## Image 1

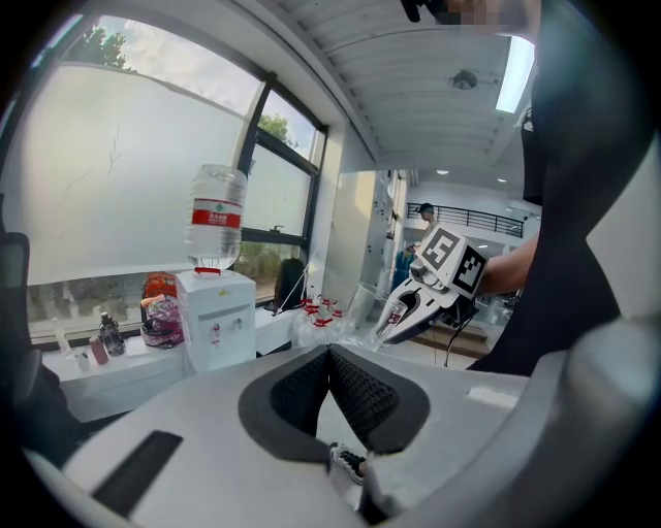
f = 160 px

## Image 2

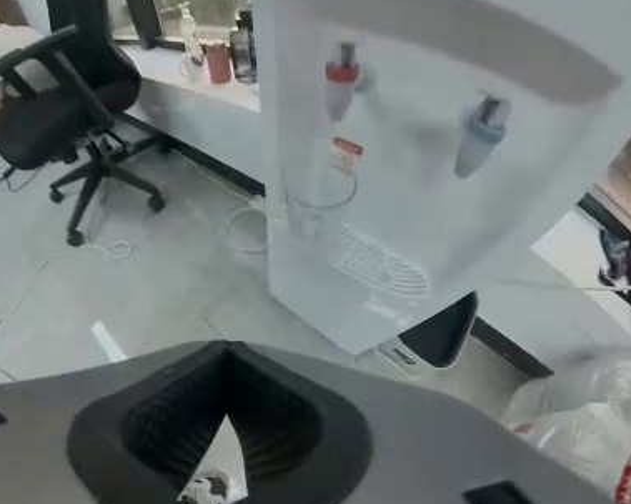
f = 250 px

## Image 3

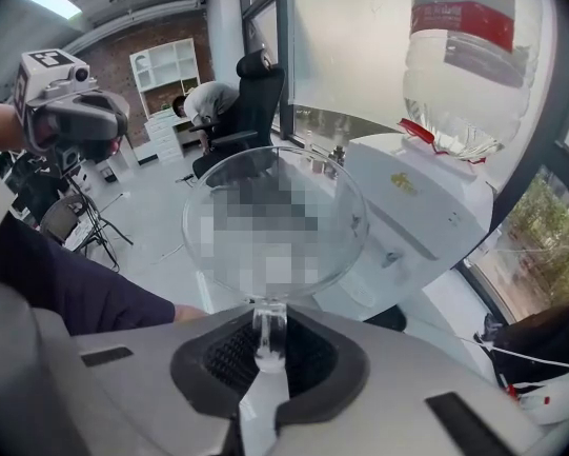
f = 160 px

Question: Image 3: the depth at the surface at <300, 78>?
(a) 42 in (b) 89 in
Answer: a

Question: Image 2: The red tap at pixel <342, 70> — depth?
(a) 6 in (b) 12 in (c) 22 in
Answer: a

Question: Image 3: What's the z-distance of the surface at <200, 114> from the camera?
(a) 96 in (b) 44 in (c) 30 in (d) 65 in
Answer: b

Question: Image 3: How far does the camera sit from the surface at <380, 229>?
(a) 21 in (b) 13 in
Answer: b

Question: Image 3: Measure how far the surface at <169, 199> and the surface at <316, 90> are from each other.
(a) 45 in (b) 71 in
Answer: b

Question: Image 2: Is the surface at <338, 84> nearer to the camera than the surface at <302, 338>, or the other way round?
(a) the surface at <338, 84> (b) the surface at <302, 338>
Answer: a

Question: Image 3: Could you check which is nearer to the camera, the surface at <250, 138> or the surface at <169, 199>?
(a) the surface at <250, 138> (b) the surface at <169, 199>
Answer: a

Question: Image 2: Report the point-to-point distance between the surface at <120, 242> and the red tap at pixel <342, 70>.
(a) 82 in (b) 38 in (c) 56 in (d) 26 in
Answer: b

